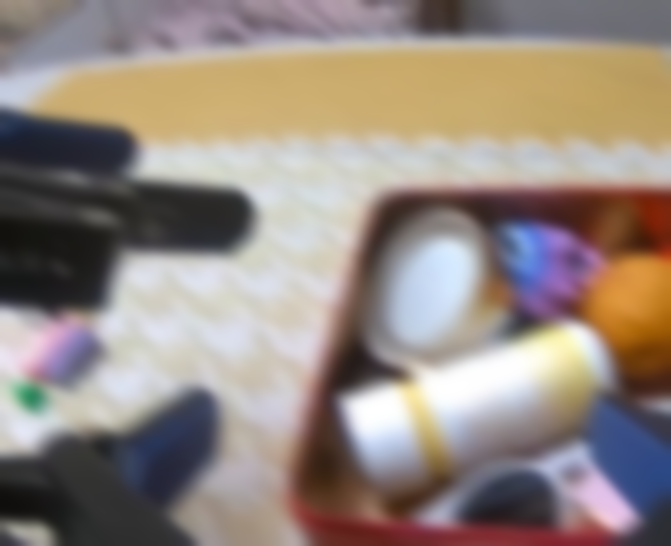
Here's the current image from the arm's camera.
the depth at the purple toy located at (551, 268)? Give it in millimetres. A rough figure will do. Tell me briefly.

Roughly 289mm.

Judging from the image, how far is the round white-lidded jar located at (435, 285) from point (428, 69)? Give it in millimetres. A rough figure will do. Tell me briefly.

Around 318mm.

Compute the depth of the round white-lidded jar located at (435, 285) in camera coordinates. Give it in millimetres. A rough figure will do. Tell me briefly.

About 297mm from the camera.

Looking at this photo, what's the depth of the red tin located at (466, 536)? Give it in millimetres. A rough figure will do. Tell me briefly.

Roughly 195mm.

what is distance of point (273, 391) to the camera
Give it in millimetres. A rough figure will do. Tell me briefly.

Around 337mm.

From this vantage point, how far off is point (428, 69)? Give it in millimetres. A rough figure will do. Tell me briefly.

Close to 556mm.

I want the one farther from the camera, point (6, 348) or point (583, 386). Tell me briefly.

Point (6, 348) sits farther back.

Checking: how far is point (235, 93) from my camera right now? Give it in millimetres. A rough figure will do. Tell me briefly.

596mm.

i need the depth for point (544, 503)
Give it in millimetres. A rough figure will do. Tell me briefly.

230mm from the camera.

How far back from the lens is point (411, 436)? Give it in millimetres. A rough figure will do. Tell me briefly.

Looks like 244mm.

